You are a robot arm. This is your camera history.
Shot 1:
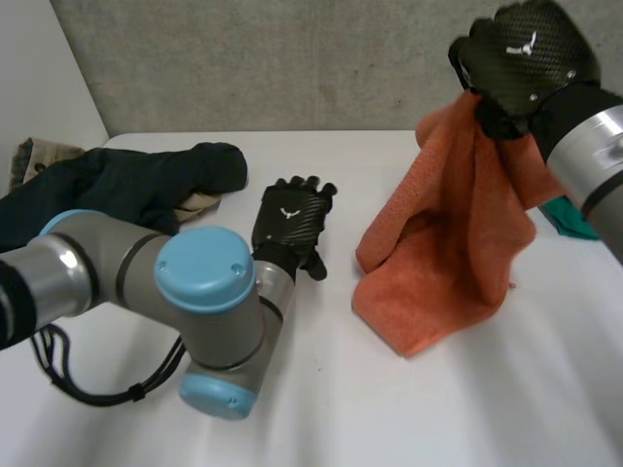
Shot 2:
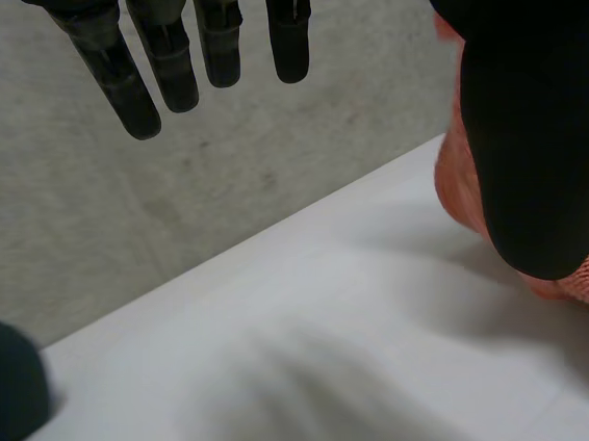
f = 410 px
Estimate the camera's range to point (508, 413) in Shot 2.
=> Point (508, 413) in Shot 2 sits 172 millimeters from the camera.
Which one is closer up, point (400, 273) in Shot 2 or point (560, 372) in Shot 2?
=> In the depth comparison of point (400, 273) in Shot 2 and point (560, 372) in Shot 2, the closer one is point (560, 372) in Shot 2.
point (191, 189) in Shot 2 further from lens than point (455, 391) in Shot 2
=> yes
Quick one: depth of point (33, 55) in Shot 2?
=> The depth of point (33, 55) in Shot 2 is 539 millimeters.
